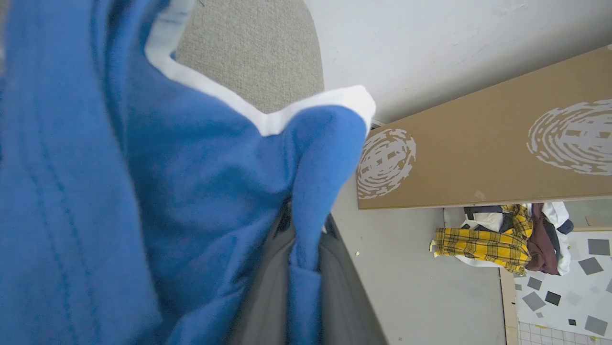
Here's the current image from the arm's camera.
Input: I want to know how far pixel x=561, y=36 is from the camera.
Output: ~39.9 cm.
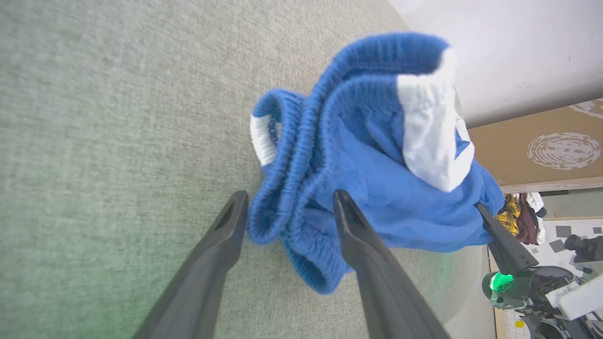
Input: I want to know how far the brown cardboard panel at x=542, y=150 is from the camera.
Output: ~77.6 cm.
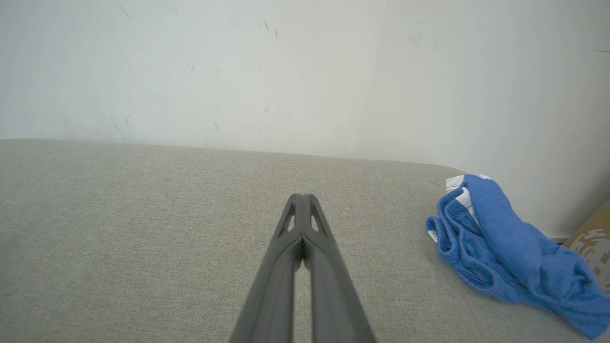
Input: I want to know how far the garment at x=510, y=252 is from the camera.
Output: ~22.2 cm.
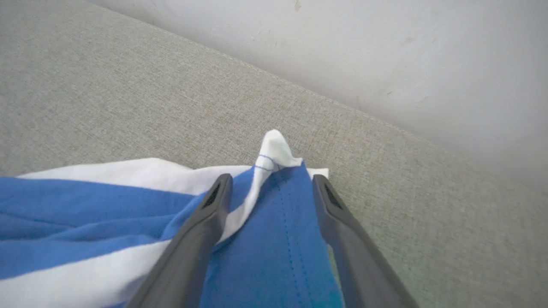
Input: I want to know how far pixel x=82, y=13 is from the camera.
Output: ~21.2 cm.
